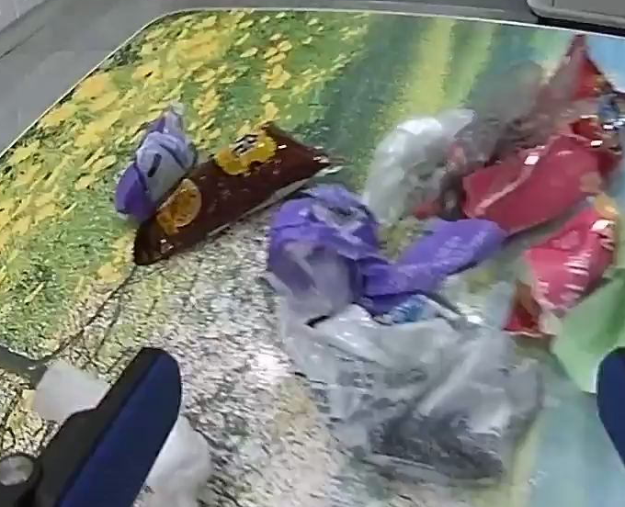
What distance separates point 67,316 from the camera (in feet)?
0.863

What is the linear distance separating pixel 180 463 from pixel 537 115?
207 millimetres

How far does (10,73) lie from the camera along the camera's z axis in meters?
1.654

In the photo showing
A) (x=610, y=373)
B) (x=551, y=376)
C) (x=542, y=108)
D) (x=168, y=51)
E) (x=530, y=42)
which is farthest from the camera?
(x=168, y=51)

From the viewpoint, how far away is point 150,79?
0.426 metres

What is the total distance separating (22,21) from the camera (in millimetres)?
1799

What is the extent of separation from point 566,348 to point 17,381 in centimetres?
23.7

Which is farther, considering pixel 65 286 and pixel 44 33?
pixel 44 33

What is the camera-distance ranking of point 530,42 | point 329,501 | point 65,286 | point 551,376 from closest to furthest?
point 329,501 → point 551,376 → point 65,286 → point 530,42

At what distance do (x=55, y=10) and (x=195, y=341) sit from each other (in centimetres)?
220.3

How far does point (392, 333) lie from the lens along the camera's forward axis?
0.186m

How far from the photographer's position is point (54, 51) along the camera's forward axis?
1713 millimetres

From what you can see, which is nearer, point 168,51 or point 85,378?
point 85,378

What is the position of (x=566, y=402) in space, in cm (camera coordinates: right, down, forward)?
(9.6, 6.0, 19.7)

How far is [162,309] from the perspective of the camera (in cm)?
26.0

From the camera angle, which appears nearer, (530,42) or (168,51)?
(530,42)

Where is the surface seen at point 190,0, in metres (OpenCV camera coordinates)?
(-0.461, -0.891, 1.856)

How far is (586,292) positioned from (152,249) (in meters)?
0.202

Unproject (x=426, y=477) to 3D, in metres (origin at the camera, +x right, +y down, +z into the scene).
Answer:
(0.038, 0.081, 0.188)

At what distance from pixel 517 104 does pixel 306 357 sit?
147 mm

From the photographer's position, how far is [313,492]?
0.190m

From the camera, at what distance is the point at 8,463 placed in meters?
0.075

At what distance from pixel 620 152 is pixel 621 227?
11.0 centimetres
